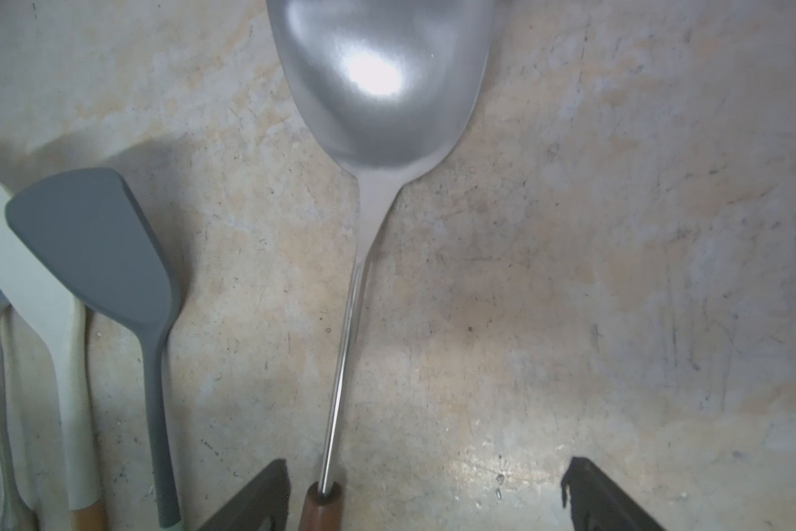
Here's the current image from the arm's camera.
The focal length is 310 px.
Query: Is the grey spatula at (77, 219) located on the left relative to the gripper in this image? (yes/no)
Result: yes
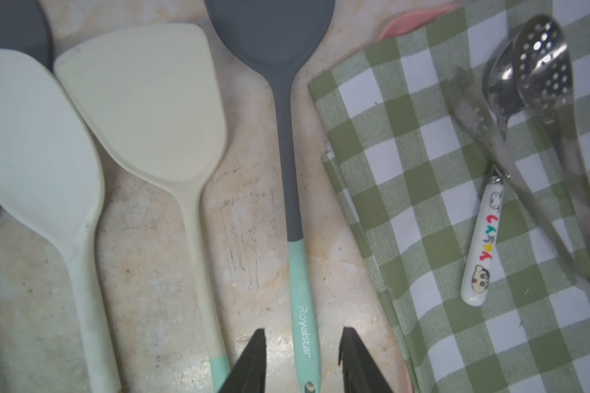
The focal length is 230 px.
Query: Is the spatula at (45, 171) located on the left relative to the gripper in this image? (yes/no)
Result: yes
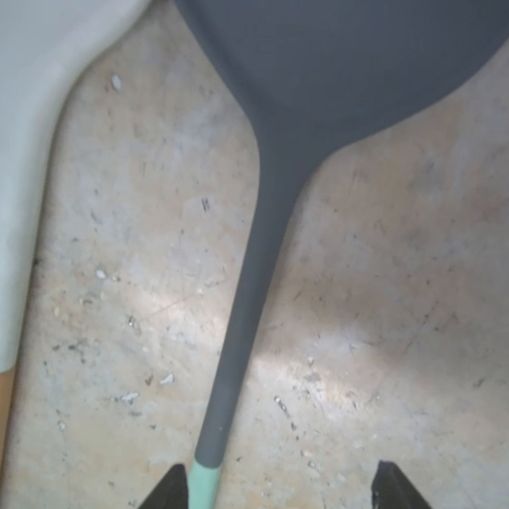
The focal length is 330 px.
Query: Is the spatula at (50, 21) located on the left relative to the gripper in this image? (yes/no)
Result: yes
